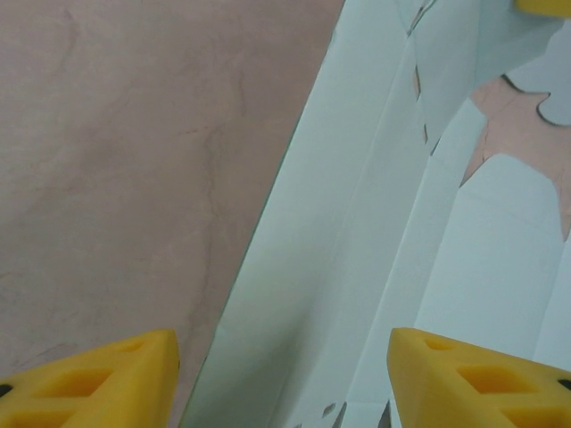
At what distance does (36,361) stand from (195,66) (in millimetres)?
231

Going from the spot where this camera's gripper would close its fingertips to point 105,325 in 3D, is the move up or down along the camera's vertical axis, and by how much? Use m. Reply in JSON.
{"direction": "down", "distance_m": 0.032}

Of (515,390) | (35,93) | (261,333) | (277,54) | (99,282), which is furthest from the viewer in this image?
(277,54)

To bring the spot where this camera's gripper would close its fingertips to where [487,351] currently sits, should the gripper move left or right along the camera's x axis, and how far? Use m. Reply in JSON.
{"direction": "right", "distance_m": 0.044}

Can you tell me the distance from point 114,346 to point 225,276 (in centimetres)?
15.7

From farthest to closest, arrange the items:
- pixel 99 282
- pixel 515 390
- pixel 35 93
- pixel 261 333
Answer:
1. pixel 35 93
2. pixel 99 282
3. pixel 261 333
4. pixel 515 390

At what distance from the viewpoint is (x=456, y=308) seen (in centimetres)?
24.7

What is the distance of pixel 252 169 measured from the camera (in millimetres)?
264

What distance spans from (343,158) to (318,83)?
2.6 centimetres

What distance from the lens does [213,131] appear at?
267 mm

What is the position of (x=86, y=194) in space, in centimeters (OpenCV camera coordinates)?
(-12.9, -1.4, 23.3)

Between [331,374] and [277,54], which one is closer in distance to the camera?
[331,374]

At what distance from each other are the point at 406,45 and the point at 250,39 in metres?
0.214

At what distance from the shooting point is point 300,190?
0.090 m

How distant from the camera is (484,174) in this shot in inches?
10.42

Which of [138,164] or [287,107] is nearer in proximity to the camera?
[138,164]

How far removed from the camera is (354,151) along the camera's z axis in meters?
0.110

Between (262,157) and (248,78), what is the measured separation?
7.3 cm

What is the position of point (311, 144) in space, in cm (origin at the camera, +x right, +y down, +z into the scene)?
(0.8, -1.8, 9.0)

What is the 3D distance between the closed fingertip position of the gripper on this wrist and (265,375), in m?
0.011

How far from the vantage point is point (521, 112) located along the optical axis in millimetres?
342

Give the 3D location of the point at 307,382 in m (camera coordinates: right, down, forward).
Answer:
(0.010, 0.063, 0.131)

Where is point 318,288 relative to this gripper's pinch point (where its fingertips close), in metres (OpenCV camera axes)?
(0.011, -0.012, 0.018)

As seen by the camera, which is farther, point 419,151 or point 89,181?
point 89,181

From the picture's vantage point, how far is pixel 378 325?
198mm

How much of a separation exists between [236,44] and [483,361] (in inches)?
11.66

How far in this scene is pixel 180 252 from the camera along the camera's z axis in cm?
23.4
